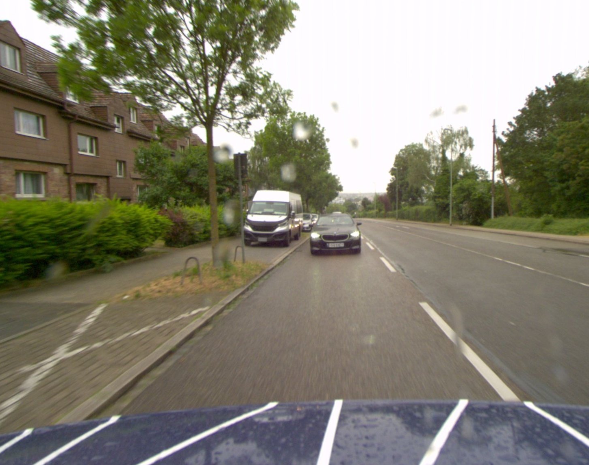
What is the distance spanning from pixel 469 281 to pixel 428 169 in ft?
146

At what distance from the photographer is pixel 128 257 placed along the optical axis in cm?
1204

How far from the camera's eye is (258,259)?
513 inches

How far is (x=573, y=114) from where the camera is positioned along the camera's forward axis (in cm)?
2966

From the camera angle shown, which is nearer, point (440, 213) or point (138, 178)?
point (138, 178)

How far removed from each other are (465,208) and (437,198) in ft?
31.8

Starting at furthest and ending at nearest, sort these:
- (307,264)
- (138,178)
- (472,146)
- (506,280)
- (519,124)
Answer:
(472,146)
(519,124)
(138,178)
(307,264)
(506,280)

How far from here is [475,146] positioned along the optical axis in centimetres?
4680

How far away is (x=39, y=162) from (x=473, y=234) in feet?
81.0

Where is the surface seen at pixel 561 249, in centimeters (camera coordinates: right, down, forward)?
(1115, 71, 1413)

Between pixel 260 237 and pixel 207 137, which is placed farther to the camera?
pixel 260 237

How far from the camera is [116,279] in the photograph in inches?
377

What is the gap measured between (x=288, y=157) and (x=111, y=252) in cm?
1661

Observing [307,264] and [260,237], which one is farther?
[260,237]

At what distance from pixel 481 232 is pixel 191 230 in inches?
809

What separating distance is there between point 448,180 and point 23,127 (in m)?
42.4

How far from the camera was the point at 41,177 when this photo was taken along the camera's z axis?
18.8 m

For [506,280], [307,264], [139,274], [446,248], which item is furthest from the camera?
[446,248]

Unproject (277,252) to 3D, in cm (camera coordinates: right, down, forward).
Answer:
(-58, 79, 1510)

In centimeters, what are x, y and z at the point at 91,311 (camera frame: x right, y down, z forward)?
(-327, 128, 665)

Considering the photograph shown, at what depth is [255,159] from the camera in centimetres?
6176

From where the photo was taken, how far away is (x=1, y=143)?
16.3 meters

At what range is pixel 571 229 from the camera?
63.0 feet
